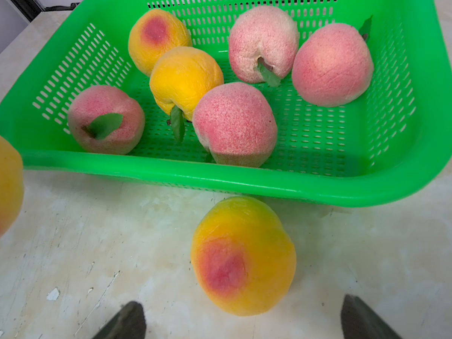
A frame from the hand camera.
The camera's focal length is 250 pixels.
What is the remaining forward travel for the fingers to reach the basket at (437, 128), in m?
0.079 metres
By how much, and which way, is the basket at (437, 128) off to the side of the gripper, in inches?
right by 4.4 inches
